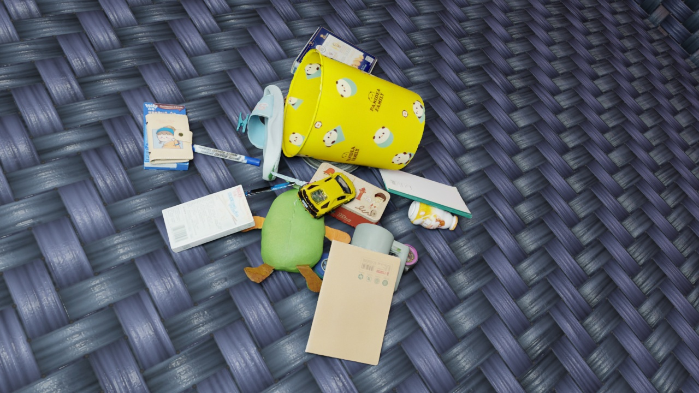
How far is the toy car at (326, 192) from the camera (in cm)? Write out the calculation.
Edge pixels: (303, 206), (350, 180)
Physical span ~ 10.7 cm
Apparent span = sqrt((350 - 303)**2 + (206 - 180)**2) = 54 px
Focal length ~ 500 px
Distance = focal length * physical span / apparent span = 500 * 10.7 / 54 = 99.1 cm
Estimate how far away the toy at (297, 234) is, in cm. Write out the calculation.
Edge pixels: (316, 181), (316, 292)
Physical span ~ 21.8 cm
Apparent span = 292 - 181 = 111 px
Distance = focal length * physical span / apparent span = 500 * 21.8 / 111 = 98.2 cm
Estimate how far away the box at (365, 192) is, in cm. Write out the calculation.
Edge pixels: (311, 178), (382, 214)
Physical span ~ 17.5 cm
Apparent span = sqrt((382 - 311)**2 + (214 - 178)**2) = 80 px
Distance = focal length * physical span / apparent span = 500 * 17.5 / 80 = 109.4 cm
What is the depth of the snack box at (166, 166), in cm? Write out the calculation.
Edge pixels: (164, 104), (166, 170)
Physical span ~ 13.7 cm
Apparent span = sqrt((166 - 164)**2 + (170 - 104)**2) = 66 px
Distance = focal length * physical span / apparent span = 500 * 13.7 / 66 = 103.8 cm
